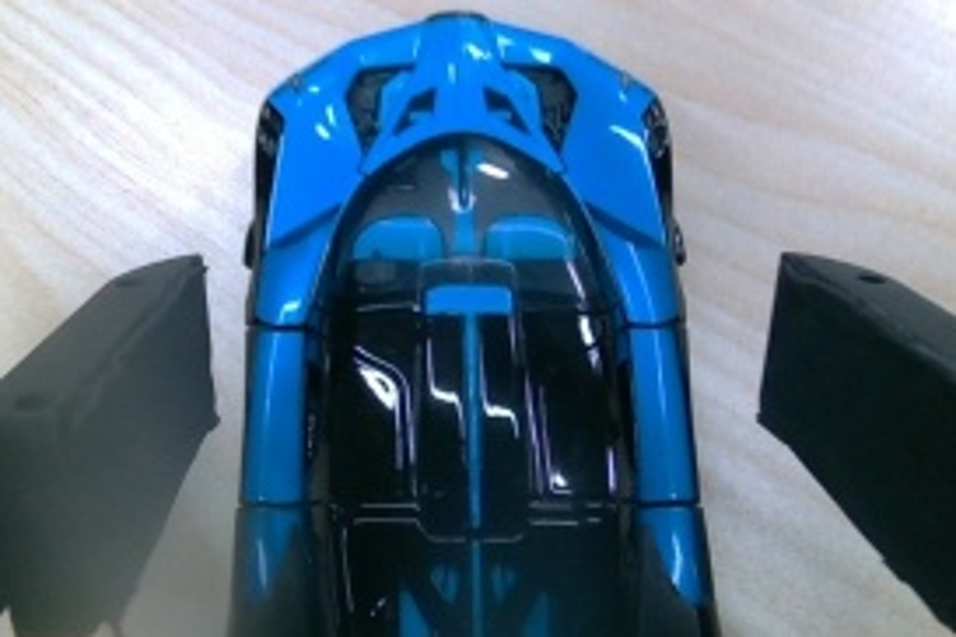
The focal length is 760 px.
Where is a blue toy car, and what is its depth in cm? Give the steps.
Position in the image: (470, 540)
Endpoints: (250, 344), (684, 344)
Span in the image = 684 - 250 = 434 px
Real span: about 5.0 cm
Distance = focal length * real span / span in the image = 760 * 5.0 / 434 = 8.8 cm
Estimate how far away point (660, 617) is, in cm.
7.7
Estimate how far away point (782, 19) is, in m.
0.157
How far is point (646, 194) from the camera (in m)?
0.092
